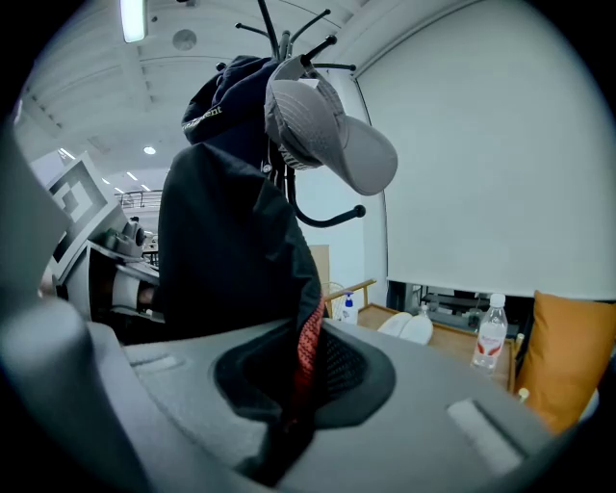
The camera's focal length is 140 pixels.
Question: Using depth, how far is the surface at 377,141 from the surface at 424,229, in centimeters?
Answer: Approximately 75.1 cm.

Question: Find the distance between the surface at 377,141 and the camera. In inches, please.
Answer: Approximately 5.9 in.

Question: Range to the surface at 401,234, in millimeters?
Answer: Approximately 788 mm.

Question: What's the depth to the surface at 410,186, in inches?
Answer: Approximately 28.1 in.

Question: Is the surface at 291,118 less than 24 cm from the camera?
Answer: Yes.

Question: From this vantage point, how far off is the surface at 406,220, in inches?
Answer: Approximately 29.8 in.

